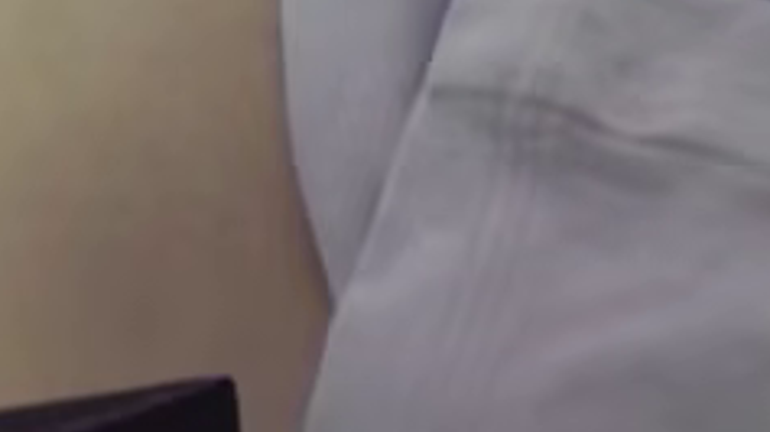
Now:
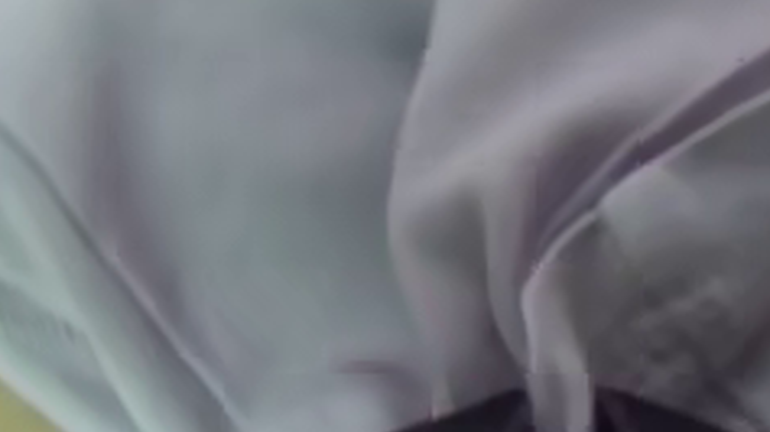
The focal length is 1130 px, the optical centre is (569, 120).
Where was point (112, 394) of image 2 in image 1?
out of view
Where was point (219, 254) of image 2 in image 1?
out of view
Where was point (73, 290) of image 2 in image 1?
out of view
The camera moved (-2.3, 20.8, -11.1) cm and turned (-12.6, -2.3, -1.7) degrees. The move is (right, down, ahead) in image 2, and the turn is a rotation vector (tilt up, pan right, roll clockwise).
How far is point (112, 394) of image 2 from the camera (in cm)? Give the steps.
In image 1: out of view, so can't triangulate
Depth ≈ 13.9 cm
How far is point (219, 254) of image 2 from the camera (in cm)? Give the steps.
In image 1: out of view, so can't triangulate
Depth ≈ 14.9 cm
